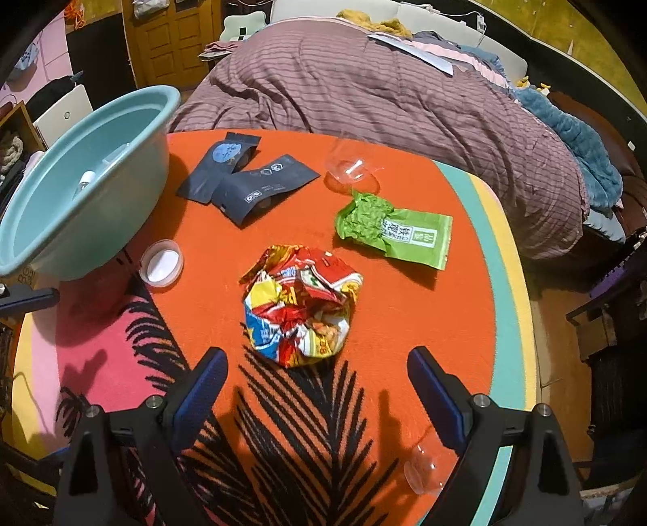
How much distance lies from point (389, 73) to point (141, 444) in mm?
623

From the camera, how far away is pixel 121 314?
0.160m

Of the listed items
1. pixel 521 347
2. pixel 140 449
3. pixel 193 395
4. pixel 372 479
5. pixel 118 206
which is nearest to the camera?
pixel 140 449

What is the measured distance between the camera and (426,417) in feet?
0.479

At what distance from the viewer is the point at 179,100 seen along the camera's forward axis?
151 millimetres

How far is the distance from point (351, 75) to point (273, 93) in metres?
0.165

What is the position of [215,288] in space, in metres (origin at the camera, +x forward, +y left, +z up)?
(0.178, 0.079, -0.006)

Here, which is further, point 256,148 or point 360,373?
point 256,148

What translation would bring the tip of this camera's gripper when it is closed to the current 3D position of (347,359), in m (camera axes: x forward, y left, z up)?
(0.033, -0.018, -0.017)

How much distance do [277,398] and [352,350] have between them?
6.1cm

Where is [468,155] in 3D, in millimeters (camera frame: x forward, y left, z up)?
(419, -324, 270)

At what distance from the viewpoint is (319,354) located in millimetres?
131

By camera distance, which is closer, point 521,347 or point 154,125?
point 154,125

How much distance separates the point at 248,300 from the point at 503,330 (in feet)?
0.713

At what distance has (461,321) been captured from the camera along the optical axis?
0.181 metres

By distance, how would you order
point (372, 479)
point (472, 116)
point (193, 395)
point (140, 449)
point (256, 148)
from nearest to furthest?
1. point (140, 449)
2. point (193, 395)
3. point (372, 479)
4. point (256, 148)
5. point (472, 116)

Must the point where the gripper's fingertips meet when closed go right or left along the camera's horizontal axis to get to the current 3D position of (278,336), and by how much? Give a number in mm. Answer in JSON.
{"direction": "left", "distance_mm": 25}

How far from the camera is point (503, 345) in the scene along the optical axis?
173 mm

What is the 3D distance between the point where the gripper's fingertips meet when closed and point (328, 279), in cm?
3.8

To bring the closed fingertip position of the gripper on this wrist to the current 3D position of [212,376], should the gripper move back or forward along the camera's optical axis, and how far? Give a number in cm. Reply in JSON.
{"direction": "back", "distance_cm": 3.7}

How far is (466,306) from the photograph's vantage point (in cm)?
18.7

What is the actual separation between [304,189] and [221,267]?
10.9 cm

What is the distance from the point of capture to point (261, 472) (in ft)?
0.402

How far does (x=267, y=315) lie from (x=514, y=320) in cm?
22.4

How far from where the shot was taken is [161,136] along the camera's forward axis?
167 millimetres

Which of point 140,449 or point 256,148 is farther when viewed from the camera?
point 256,148

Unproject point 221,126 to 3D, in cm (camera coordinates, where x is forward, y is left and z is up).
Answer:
(36.9, 18.2, 28.5)
